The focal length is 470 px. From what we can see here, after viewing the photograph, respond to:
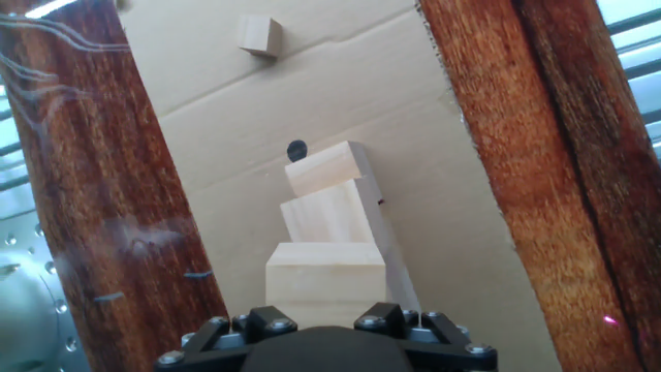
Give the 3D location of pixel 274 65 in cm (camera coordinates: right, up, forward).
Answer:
(-5.8, 11.4, 45.8)

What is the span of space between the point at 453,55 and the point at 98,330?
0.484m

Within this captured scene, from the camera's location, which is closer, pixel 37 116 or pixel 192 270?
pixel 192 270

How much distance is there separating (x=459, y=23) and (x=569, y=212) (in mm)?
193

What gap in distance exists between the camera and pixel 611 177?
1.305 feet

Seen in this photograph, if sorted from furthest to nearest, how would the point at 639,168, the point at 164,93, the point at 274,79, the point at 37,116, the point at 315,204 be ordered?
the point at 37,116
the point at 164,93
the point at 274,79
the point at 639,168
the point at 315,204

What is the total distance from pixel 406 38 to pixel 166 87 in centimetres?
25.2

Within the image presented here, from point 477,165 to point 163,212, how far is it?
1.077ft

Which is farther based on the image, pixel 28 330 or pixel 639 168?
pixel 28 330

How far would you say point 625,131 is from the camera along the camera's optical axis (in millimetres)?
393

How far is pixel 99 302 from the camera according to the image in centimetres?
53.3

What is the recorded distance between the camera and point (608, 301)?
40.5cm

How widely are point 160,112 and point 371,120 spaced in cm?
22.6

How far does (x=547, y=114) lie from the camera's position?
0.408m

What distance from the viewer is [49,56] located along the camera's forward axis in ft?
1.734

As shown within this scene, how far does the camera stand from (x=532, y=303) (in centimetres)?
41.6

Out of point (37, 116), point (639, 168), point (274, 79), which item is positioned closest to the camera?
point (639, 168)

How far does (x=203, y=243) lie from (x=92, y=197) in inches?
5.76

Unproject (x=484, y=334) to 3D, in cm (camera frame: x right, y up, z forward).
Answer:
(13.8, -13.9, 42.7)

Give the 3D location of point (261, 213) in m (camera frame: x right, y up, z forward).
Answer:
(-0.073, -0.032, 0.472)

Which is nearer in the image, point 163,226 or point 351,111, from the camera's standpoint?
point 351,111

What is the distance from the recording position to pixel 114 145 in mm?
516

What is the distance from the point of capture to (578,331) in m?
0.412
